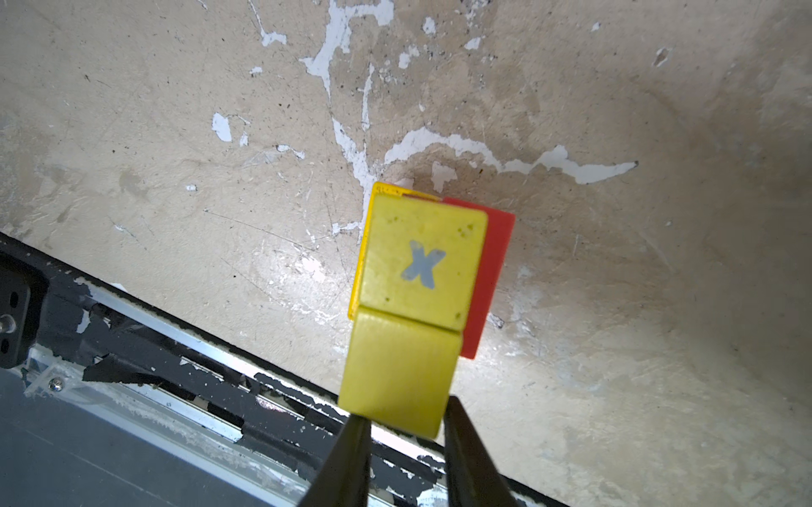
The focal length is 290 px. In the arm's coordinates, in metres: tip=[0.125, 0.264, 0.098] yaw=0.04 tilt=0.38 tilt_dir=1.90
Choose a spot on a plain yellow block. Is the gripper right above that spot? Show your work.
Plain yellow block: pixel (398, 373)
Spot straight below the gripper: (418, 320)
Offset right in the image ≈ 0.001 m
Offset up in the image ≈ 0.021 m (measured in the arm's xy plane; from this camera angle, the point appears below the landing spot)
Image right, in the arm's axes = (cos(yaw), sin(yaw)) = (cos(0.04), sin(0.04)) = (0.999, 0.040)
Image up, in the arm's axes = (-sin(yaw), cos(yaw)) = (-0.040, 0.999)
Move = offset right * image right + offset up * image up = 0.001 * (0.999, 0.040) + 0.021 * (-0.040, 0.999) = (0.000, 0.021) m
Goal = tip + move = (0.125, 0.264) + (0.000, 0.021) = (0.125, 0.285) m
Length of the move = sqrt(0.000^2 + 0.021^2) = 0.021 m
Lined up (within 0.02 m)? 0.021 >= 0.02, so no
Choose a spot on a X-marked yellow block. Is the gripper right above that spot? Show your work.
X-marked yellow block: pixel (422, 263)
Spot straight below the gripper: (418, 320)
Offset right in the image ≈ 0.007 m
Offset up in the image ≈ 0.049 m
Image right, in the arm's axes = (cos(yaw), sin(yaw)) = (cos(0.04), sin(0.04)) = (0.999, 0.040)
Image up, in the arm's axes = (-sin(yaw), cos(yaw)) = (-0.040, 0.999)
Move = offset right * image right + offset up * image up = 0.007 * (0.999, 0.040) + 0.049 * (-0.040, 0.999) = (0.005, 0.049) m
Goal = tip + move = (0.125, 0.264) + (0.005, 0.049) = (0.130, 0.313) m
Length of the move = sqrt(0.005^2 + 0.049^2) = 0.049 m
Lined up (within 0.02 m)? 0.049 >= 0.02, so no
